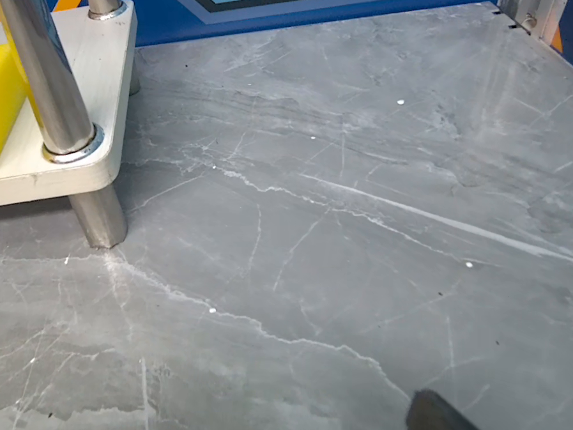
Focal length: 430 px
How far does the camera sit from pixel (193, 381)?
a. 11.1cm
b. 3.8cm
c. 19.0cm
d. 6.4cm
c

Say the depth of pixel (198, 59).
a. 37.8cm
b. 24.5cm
a

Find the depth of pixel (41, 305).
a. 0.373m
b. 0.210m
b

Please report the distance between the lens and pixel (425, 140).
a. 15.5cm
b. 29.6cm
b

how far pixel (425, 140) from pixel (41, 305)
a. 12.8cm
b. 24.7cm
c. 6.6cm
b

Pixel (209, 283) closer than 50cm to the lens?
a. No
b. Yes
b

